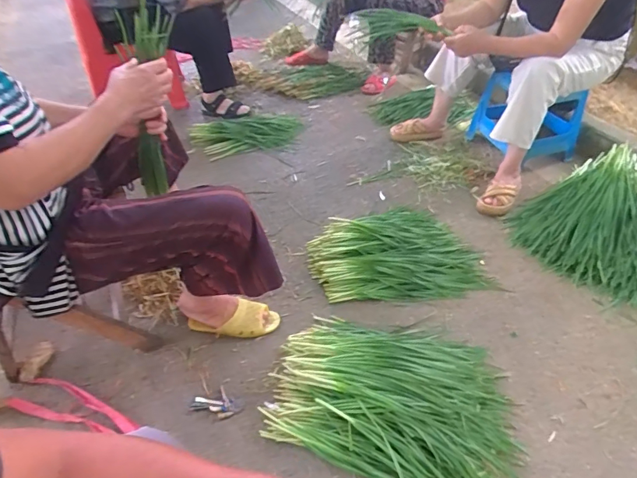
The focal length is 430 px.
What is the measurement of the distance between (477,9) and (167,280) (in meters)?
1.30

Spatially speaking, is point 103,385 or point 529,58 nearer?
point 103,385

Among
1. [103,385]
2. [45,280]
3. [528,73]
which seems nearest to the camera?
[45,280]

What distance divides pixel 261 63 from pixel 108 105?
2037 millimetres

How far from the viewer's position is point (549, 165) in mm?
1729

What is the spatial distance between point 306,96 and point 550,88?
1.15m

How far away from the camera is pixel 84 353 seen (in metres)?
1.09

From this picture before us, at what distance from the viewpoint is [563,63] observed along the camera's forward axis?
4.317 ft

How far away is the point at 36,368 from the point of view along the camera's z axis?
1.04 meters

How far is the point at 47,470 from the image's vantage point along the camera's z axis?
35.5 cm

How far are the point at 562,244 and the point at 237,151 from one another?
1213 millimetres

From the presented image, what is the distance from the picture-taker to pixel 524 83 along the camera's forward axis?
1.32 metres

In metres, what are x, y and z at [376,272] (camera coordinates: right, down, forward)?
(0.164, 0.094, 1.221)

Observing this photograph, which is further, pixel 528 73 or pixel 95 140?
pixel 528 73

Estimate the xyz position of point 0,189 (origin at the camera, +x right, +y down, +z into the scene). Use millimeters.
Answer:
(-485, -76, 664)

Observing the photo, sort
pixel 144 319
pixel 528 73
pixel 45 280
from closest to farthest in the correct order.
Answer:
1. pixel 45 280
2. pixel 144 319
3. pixel 528 73

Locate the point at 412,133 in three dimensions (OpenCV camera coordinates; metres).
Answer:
(0.388, -0.438, 1.800)

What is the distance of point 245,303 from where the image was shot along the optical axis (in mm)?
1142

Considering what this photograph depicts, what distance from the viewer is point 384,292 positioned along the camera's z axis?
3.955ft

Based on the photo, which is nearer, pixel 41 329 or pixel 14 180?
pixel 14 180

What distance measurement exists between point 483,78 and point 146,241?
67.11 inches

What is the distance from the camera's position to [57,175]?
693 millimetres

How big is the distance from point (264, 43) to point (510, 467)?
2.38m
